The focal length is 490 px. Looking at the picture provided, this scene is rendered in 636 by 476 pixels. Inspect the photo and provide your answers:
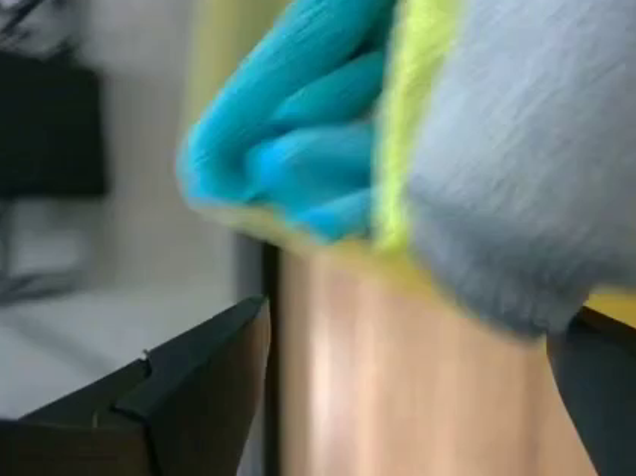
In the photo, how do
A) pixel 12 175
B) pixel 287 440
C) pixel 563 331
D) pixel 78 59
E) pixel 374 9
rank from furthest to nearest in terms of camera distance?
pixel 78 59 → pixel 12 175 → pixel 287 440 → pixel 374 9 → pixel 563 331

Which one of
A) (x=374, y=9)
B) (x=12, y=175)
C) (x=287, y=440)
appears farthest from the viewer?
(x=12, y=175)

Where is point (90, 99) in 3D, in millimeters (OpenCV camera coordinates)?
(-968, -595, 2181)

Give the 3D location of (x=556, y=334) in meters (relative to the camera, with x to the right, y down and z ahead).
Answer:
(0.047, 0.019, 0.093)

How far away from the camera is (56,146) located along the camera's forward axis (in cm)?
208.9

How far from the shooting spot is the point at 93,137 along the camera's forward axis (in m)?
2.18

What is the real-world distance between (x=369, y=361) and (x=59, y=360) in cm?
301.4

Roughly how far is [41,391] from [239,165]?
11.066 feet

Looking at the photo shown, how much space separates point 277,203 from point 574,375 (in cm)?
13.8

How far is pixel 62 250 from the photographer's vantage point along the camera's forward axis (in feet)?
8.73

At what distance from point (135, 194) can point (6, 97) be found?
58.1 cm

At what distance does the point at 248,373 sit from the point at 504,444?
0.500 ft

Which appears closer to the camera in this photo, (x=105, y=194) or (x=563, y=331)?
(x=563, y=331)

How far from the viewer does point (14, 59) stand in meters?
2.01

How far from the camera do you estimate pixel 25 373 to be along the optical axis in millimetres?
3191

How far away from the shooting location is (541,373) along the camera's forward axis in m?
0.19

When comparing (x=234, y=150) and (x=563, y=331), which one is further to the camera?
(x=234, y=150)

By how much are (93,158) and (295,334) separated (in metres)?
2.15

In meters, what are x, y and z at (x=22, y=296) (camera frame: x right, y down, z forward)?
(-1.437, 0.285, 2.526)

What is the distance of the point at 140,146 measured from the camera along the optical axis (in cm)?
209.0

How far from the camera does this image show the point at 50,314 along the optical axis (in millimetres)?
2842

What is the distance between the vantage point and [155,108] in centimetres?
199.1

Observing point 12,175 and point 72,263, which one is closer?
point 12,175
